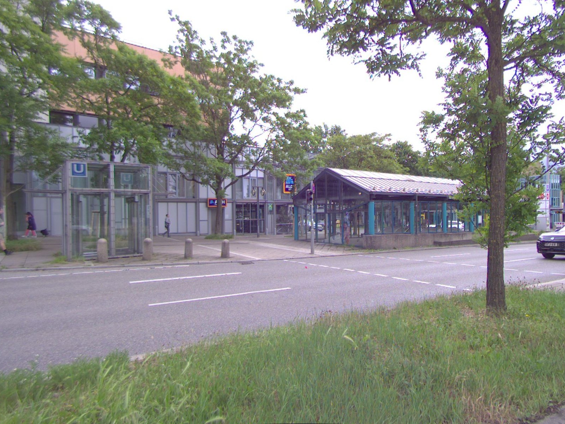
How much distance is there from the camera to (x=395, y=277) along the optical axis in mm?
8586

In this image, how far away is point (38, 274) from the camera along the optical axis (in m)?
10.3

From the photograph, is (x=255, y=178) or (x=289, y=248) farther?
(x=255, y=178)

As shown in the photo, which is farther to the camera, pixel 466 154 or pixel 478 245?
pixel 466 154

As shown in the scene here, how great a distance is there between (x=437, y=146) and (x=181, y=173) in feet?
72.4

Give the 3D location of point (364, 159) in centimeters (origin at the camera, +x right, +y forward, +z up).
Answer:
(749, 3134, 460)

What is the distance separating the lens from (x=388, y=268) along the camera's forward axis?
10269mm

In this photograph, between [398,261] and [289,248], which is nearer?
[398,261]

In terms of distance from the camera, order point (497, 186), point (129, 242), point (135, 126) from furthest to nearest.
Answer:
point (135, 126), point (129, 242), point (497, 186)

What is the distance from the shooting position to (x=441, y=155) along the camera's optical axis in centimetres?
470

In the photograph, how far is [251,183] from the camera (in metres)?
33.1

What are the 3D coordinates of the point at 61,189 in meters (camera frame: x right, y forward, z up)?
(-8.10, 13.32, 0.78)

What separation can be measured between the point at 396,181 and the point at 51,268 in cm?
1839

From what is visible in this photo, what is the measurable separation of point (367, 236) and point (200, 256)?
348 inches

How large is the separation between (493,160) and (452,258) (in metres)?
9.84

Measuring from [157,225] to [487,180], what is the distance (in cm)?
2717

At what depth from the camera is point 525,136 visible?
466cm

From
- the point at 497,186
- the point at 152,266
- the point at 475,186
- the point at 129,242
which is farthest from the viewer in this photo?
the point at 129,242

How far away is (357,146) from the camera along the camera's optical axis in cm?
3000

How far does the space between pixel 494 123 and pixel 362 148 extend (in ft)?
87.7

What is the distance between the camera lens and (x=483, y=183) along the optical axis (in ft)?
14.4

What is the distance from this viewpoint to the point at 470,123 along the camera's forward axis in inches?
156

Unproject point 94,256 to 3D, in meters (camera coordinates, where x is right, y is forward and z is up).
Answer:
(-6.76, 12.98, -1.54)
